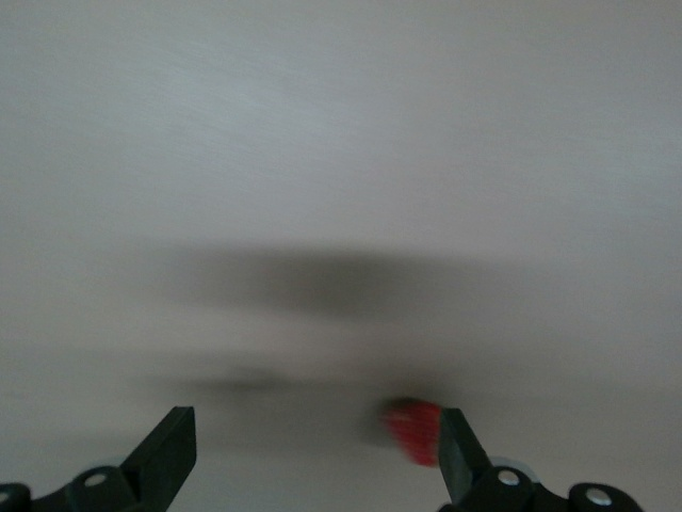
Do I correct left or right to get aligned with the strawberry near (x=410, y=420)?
Right
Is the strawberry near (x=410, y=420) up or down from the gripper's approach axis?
Down
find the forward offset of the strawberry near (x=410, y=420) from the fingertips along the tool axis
~1.9 in
